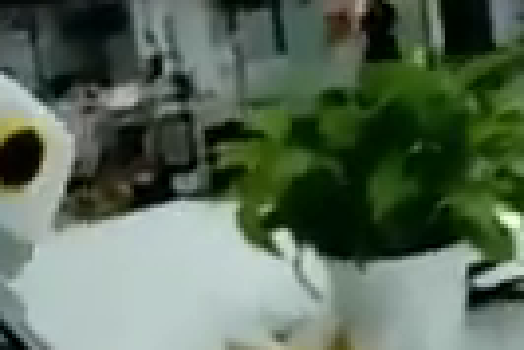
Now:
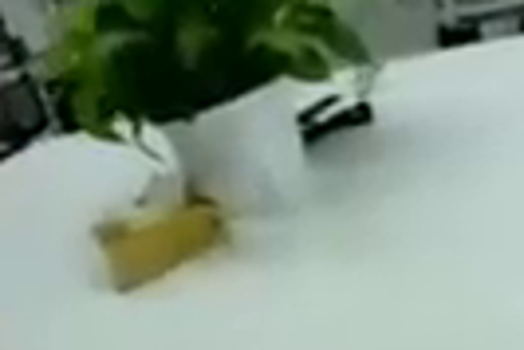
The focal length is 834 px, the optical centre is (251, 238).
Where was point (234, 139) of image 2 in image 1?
[396, 293]
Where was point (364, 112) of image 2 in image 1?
out of view
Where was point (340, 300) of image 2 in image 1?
out of view
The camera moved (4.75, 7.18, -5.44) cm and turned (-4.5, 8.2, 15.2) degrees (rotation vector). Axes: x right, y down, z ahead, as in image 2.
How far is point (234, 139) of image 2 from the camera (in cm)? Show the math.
Match in image 1: (396, 293)
Lens distortion: small
Corrected for the turn = (396, 293) rotated by (4.5, -8.2, -15.2) degrees = (277, 204)
Disparity in y = 204 - 139 = 65 px
Pixels from centre = 204 - 238 = -34 px
Depth = (focal length × move down - pixels from centre × move ahead) / disparity = (834 × 7.18 - (-34) × (-5.44)) / 65 = (5988.12 - 184.96) / 65 = 5803.16 / 65 = 89.3 cm
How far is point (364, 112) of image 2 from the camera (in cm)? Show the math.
Match in image 1: out of view, so can't triangulate
Depth ≈ 108.4 cm
